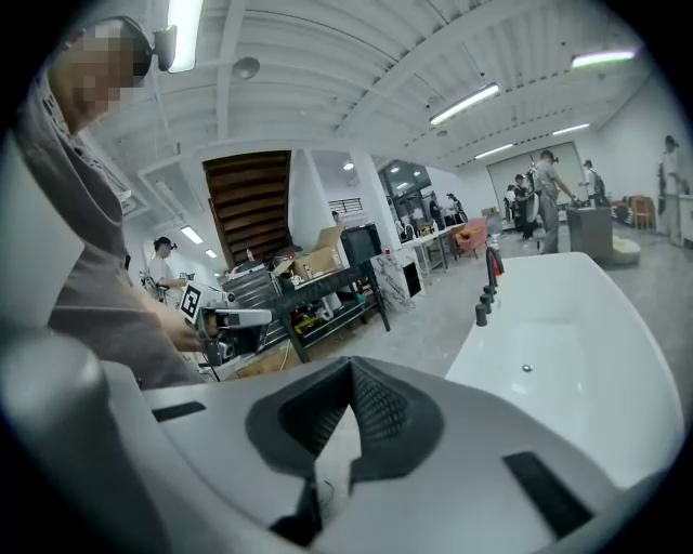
Seen from the camera, which is farther off, point (x=354, y=149) or point (x=363, y=266)? Answer in a sentence. From the camera's viewpoint, the farther of point (x=354, y=149) and point (x=363, y=266) is point (x=354, y=149).
Measure point (x=363, y=266) to point (x=445, y=359), straight line. Answer in a sentence. The real-world distance between point (x=363, y=266) and point (x=445, y=359) is approximately 1.09 m.
Please report how much more distance separates the camera from point (x=244, y=173) than from point (x=445, y=359). Answer in a sentence. The extra depth of point (x=244, y=173) over point (x=445, y=359) is 0.89 m.
the depth at point (x=400, y=256)? Answer in a sentence. Along the camera's viewing axis, point (x=400, y=256) is 1.97 m out.
Say the depth of point (x=213, y=181). Answer in a sentence. The distance from the camera to point (x=213, y=181) comes out to 1.75 m.
